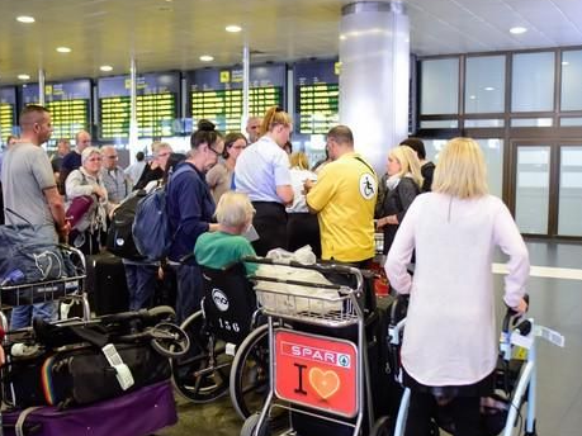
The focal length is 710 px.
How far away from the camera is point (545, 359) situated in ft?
16.4

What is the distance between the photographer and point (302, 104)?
1302 centimetres

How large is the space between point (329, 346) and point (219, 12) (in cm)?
679

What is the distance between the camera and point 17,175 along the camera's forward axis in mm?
4234

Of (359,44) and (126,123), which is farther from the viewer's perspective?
(126,123)

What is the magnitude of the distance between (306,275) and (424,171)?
2858 mm

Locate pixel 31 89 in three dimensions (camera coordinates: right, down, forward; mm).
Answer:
(-5857, -2899, 15862)

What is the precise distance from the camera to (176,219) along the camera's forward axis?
13.5ft

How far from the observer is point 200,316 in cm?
400

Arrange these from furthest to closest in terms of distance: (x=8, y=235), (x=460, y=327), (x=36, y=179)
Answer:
(x=36, y=179)
(x=8, y=235)
(x=460, y=327)

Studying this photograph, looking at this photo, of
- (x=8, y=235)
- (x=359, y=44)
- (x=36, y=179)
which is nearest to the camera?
(x=8, y=235)

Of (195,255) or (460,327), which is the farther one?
(195,255)

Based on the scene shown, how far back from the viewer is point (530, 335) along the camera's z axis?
109 inches

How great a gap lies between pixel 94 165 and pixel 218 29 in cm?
476

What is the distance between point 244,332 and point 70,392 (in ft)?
3.50

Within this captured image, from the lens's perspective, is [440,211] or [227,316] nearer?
[440,211]

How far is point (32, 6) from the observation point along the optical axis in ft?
28.1

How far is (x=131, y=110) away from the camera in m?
14.2

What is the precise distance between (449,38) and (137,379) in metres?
9.42

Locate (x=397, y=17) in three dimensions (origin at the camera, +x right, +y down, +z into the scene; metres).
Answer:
(1.30, -2.46, 8.72)

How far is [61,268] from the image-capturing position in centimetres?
343

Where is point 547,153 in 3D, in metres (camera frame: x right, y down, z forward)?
(4.43, -1.11, 12.34)

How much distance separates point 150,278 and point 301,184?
1395 mm
